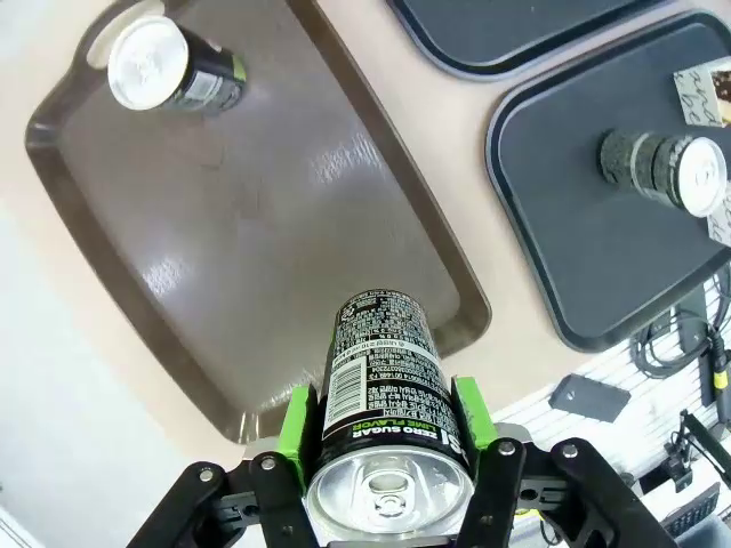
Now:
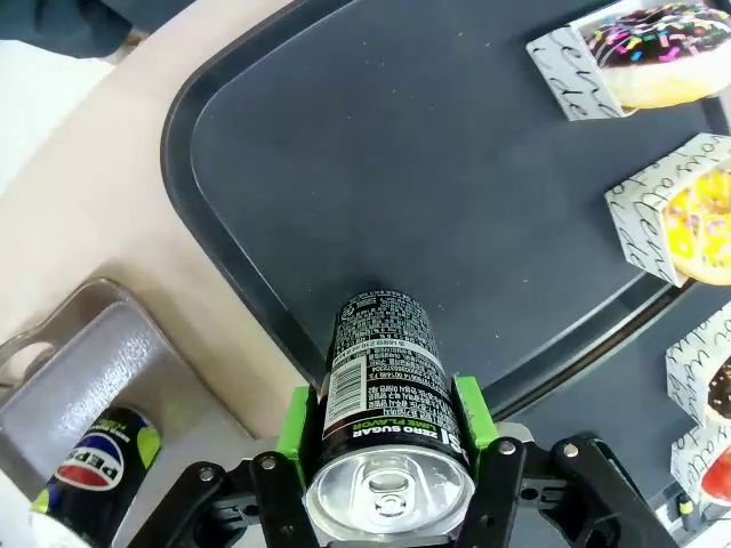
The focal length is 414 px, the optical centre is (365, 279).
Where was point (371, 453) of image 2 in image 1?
moved
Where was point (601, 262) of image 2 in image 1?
out of view
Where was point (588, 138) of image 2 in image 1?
out of view
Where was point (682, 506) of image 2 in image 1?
[717, 377]
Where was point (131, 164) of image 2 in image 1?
out of view
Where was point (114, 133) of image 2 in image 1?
out of view
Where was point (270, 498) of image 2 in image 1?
on the gripper
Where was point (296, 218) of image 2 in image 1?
out of view
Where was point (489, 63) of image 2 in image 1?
out of view
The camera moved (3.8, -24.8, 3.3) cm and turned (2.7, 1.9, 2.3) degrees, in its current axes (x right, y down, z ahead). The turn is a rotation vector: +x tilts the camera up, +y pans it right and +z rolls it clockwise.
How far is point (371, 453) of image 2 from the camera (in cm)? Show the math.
Same point in image 1: it moved, so can't triangulate
Depth by eye ≈ 10.7 cm
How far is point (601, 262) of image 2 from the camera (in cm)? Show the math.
Same point in image 1: out of view, so can't triangulate
Depth by eye ≈ 23.8 cm
